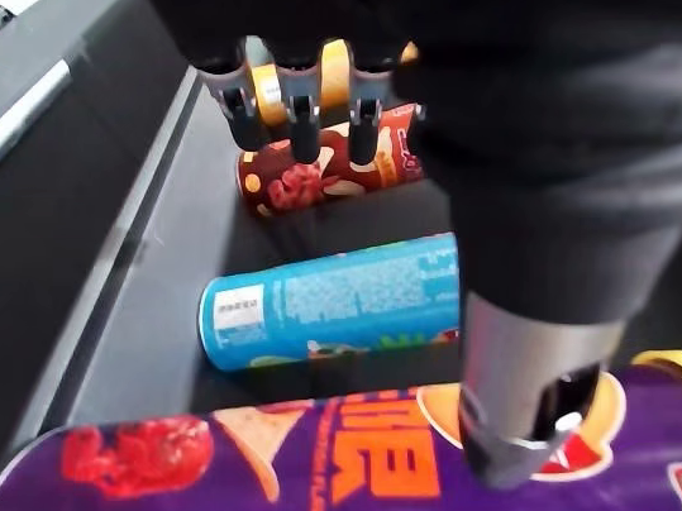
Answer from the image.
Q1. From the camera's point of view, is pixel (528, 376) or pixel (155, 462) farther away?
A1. Pixel (155, 462)

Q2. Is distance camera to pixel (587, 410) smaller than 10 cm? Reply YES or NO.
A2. YES

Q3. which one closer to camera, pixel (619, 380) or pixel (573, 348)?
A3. Pixel (573, 348)

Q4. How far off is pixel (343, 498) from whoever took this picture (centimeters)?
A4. 8.9 cm

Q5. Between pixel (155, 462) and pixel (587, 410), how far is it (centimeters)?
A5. 10.3 cm

